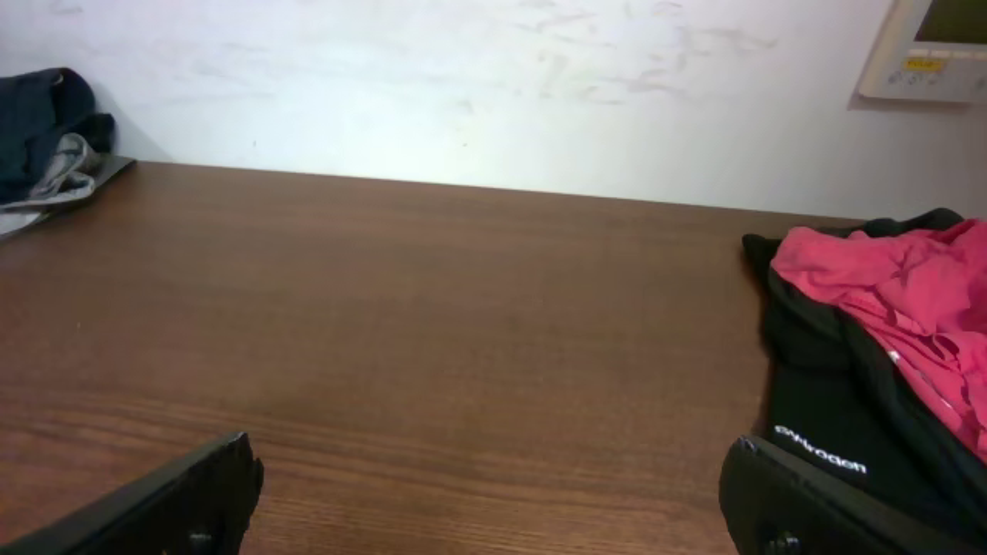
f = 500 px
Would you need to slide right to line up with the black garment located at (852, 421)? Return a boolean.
True
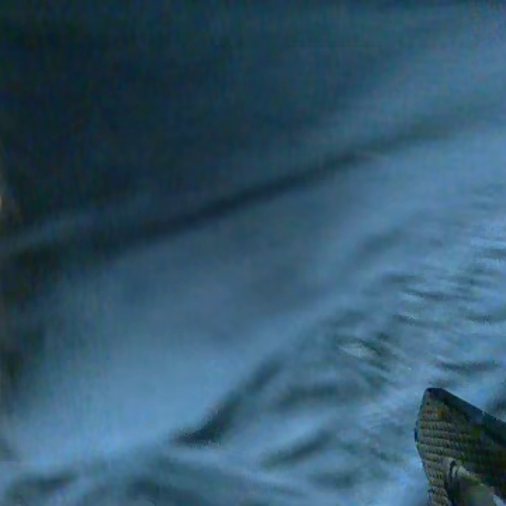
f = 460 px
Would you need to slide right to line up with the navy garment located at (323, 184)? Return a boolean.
True
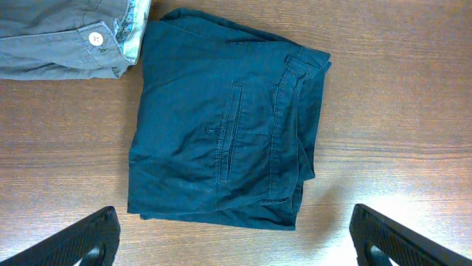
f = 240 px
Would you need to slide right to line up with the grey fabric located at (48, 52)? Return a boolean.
False
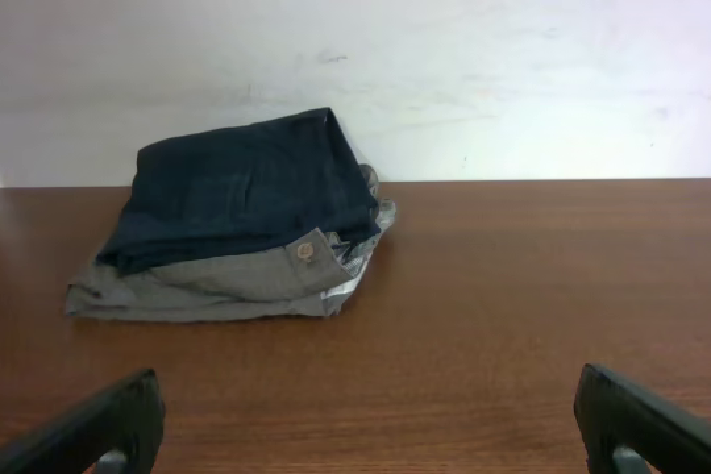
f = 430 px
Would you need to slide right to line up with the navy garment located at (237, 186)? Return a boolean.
False
